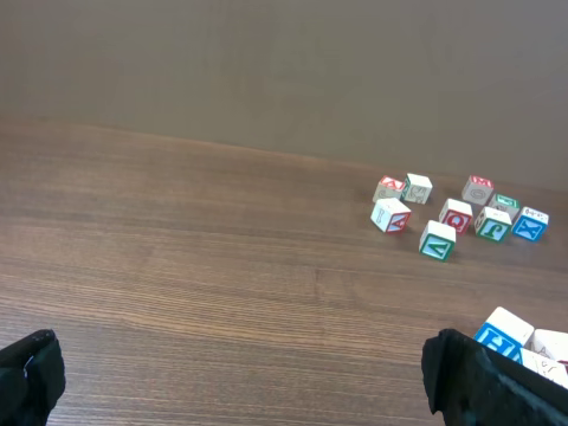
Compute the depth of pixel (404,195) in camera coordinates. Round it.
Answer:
0.55m from the camera.
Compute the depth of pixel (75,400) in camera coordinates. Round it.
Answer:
0.23m from the camera.
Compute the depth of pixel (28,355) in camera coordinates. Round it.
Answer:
0.08m from the camera.
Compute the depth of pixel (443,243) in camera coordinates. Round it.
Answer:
0.44m from the camera.
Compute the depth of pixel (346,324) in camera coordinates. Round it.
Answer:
0.33m from the camera.
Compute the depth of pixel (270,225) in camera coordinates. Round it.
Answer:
0.44m from the camera.
